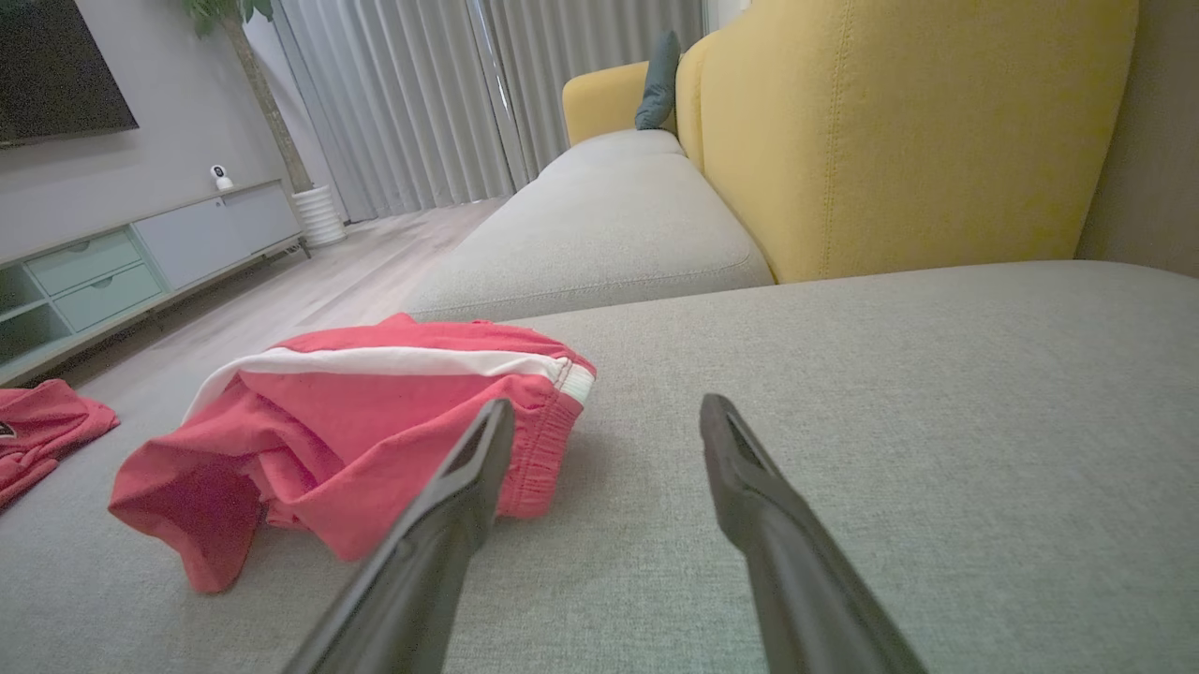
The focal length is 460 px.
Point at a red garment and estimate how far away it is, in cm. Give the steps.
Location: (375, 422)
Edges: (109, 499), (593, 384)
Size in the image = √((593 - 109)² + (499 - 384)²) = 497 px
Real size ≈ 21.4 cm
Depth = focal length · real size / size in the image = 460 · 21.4 / 497 = 19.8 cm
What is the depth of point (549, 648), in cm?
16.9
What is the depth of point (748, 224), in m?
0.777
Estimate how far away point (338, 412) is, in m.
0.203
